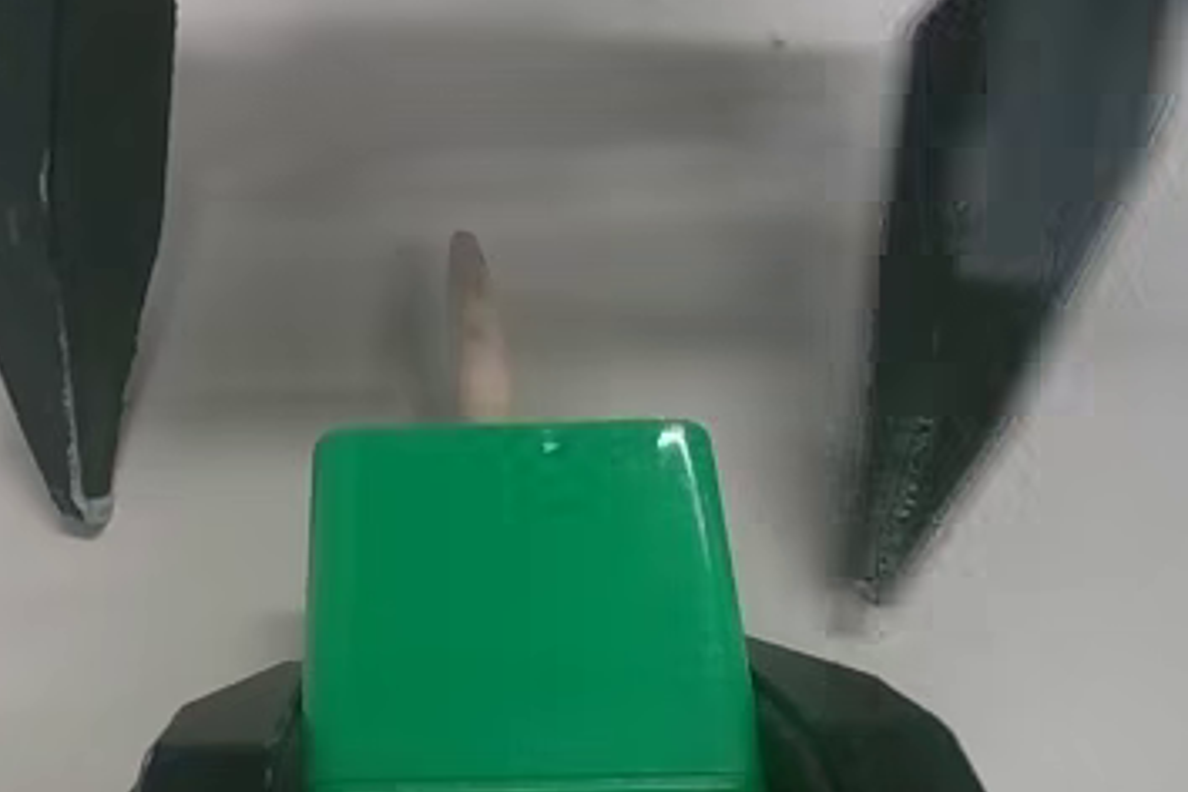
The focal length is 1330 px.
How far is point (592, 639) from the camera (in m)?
0.082
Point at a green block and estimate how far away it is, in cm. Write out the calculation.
Position in the image: (525, 642)
Edges: (308, 685), (748, 673)
Span in the image = √((748 - 308)² + (685 - 673)²) = 440 px
True span ≈ 2.7 cm
Distance = focal length · true span / span in the image = 1330 · 2.7 / 440 = 8.2 cm
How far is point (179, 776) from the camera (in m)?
0.077
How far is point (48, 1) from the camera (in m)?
0.102
